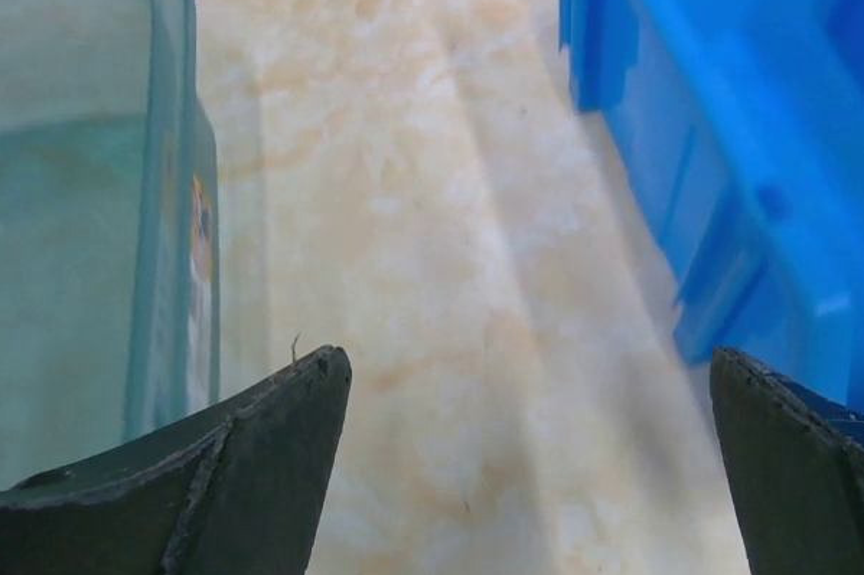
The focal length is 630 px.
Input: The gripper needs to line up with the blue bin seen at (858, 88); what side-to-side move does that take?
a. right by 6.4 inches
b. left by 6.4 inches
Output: a. right by 6.4 inches
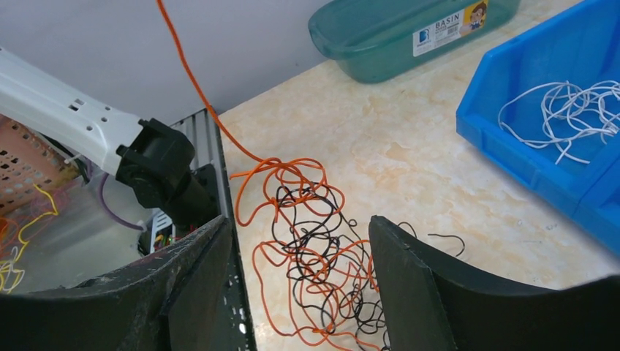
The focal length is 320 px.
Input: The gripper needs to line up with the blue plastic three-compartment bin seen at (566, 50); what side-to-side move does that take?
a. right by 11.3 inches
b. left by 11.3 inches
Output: a. right by 11.3 inches
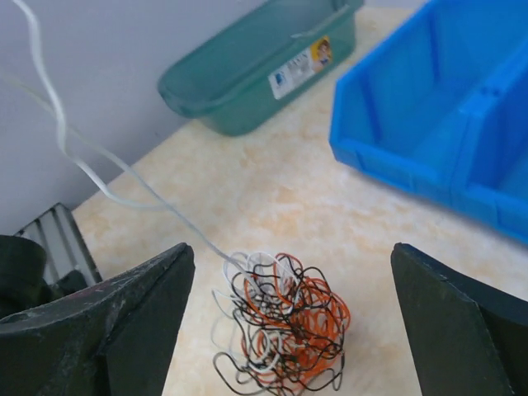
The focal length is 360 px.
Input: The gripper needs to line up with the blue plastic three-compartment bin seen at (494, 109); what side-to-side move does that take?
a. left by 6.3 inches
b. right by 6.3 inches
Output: b. right by 6.3 inches
